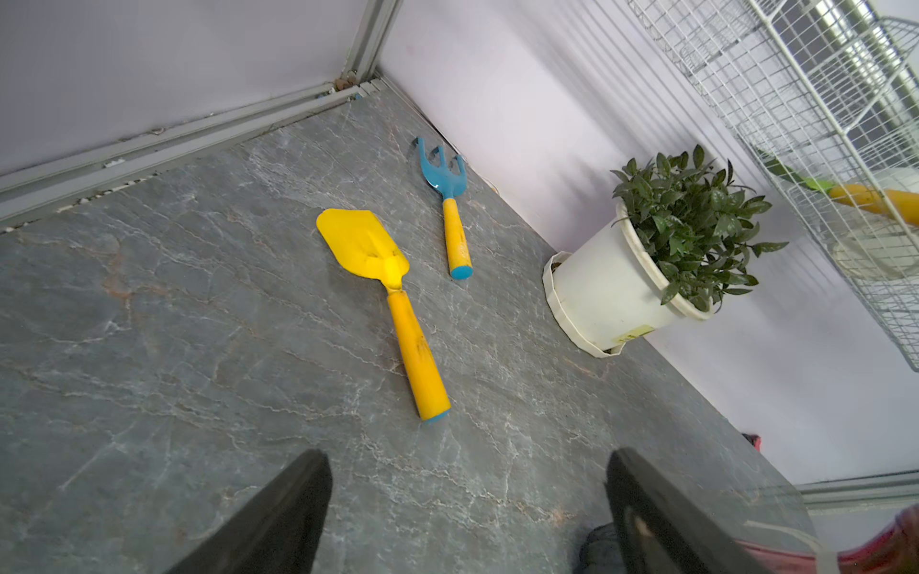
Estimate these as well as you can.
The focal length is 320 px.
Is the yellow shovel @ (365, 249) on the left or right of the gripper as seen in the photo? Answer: Left.
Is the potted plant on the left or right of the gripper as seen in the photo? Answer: Right.
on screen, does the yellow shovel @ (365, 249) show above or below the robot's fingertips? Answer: Above.
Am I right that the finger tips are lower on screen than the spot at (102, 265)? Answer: Yes.
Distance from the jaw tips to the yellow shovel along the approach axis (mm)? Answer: Approximately 198 mm.
